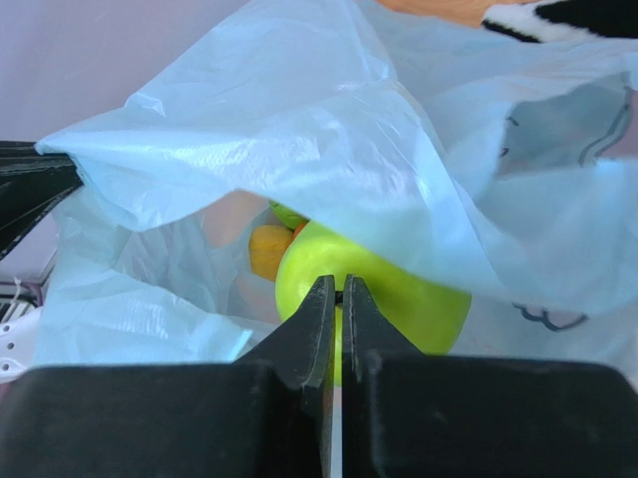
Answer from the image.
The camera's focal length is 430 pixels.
Looking at the spot at (x=46, y=50) and the spot at (x=249, y=47), what sits nearer the lens is the spot at (x=249, y=47).
The spot at (x=17, y=169) appears at a camera distance of 20 centimeters.
The spot at (x=288, y=307) has a depth from the camera of 16 centimeters.
The spot at (x=576, y=26) sits 30 centimeters from the camera.
Of the spot at (x=441, y=264) and the spot at (x=8, y=34), the one nearer the lens is the spot at (x=441, y=264).
